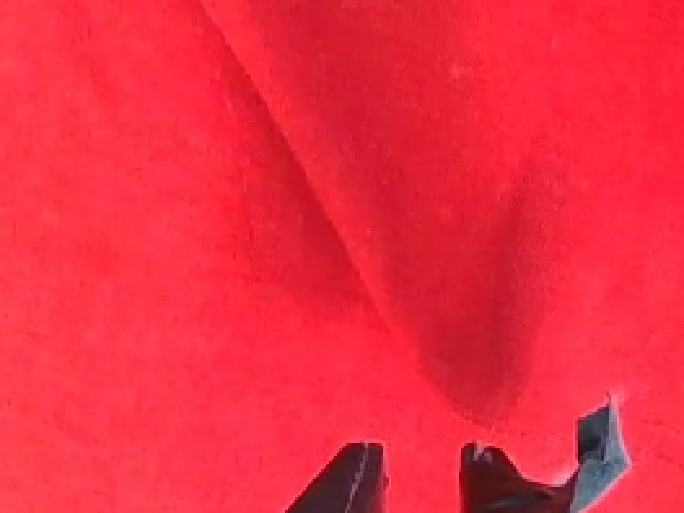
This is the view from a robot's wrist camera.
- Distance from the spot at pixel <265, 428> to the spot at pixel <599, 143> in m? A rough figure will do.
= 0.08
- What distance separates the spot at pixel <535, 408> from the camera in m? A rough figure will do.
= 0.18
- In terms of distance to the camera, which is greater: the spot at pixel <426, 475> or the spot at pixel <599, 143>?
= spot at pixel <426, 475>
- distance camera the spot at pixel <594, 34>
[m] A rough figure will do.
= 0.15
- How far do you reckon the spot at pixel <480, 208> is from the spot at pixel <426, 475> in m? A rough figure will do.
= 0.05
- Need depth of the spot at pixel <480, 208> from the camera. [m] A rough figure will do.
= 0.16
